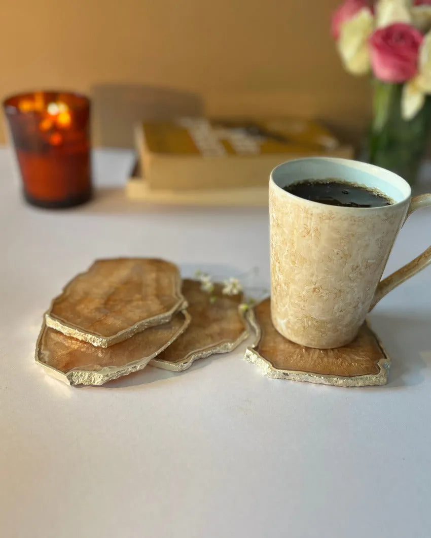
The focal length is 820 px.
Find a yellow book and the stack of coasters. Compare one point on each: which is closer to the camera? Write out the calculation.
Yellow book: pixel (226, 150), depth: about 73.3 cm
Stack of coasters: pixel (135, 323), depth: about 52.2 cm
Depths: 52.2 < 73.3
Closer to the camera: stack of coasters
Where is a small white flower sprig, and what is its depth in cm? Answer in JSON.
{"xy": [226, 289], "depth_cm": 58.9}
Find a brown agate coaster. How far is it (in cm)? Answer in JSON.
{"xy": [104, 359], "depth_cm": 50.6}
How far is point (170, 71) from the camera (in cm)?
80.6
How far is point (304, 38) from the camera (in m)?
0.793
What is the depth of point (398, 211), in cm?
47.8
